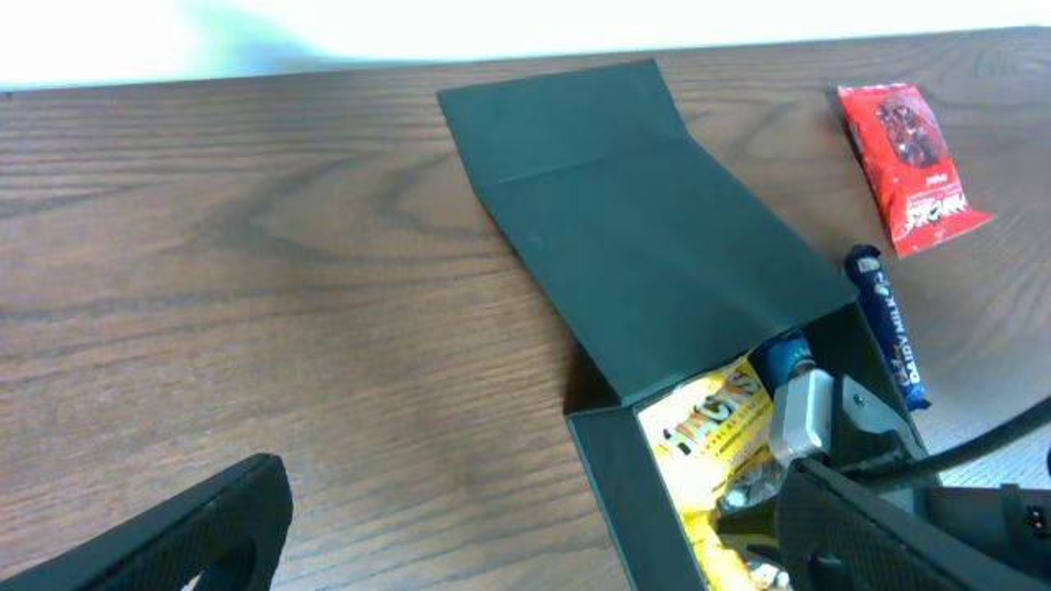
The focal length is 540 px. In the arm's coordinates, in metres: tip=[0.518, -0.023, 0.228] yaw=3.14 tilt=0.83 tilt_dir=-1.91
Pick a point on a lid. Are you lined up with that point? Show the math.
Lid: at (657, 247)
Where the gripper would land, going straight down: (388, 471)
Error right in the image ~ 0.156 m
Error up in the image ~ 0.144 m
Image right, in the arm's axes = (cos(yaw), sin(yaw)) = (cos(3.14), sin(3.14)) = (-1.000, 0.002)
Image up, in the arm's axes = (-sin(yaw), cos(yaw)) = (-0.002, -1.000)
Move = error right * image right + error up * image up = 0.156 * (-1.000, 0.002) + 0.144 * (-0.002, -1.000) = (-0.156, -0.144) m
New position = tip + move = (0.518, -0.023) + (-0.156, -0.144) = (0.362, -0.167) m
Length of the move = sqrt((-0.156)**2 + (-0.144)**2) = 0.212 m
Lined up (within 0.02 m)? 0.212 >= 0.02, so no
